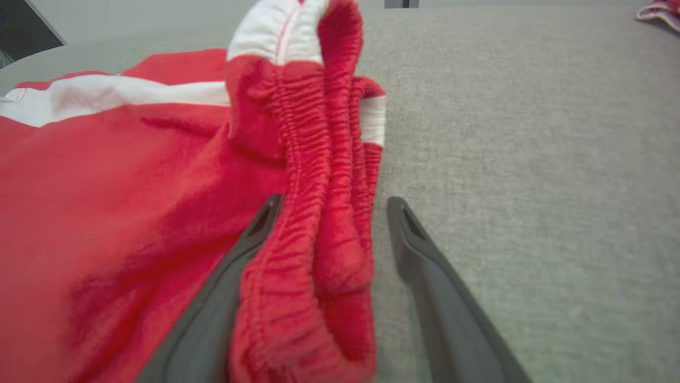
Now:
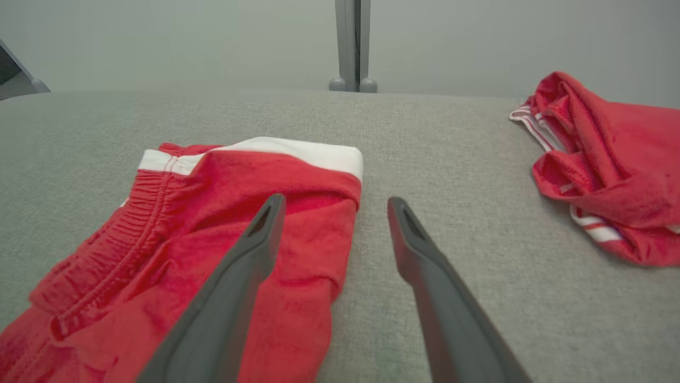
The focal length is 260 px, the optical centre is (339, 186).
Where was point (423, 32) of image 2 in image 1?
out of view
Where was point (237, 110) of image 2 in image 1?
hidden
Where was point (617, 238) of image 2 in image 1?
out of view
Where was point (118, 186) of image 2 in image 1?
hidden
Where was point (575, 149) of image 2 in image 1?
out of view
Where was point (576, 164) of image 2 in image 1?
out of view
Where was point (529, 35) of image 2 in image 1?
out of view
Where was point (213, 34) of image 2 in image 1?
out of view
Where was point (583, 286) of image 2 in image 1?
out of view
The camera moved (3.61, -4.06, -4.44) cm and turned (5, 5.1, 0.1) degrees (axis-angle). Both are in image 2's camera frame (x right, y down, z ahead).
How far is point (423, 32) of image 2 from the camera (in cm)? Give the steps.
Match in image 1: out of view, so can't triangulate
Depth by eye: about 48.4 cm
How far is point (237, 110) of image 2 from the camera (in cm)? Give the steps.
Match in image 1: hidden, so can't triangulate
Depth by eye: about 28.7 cm
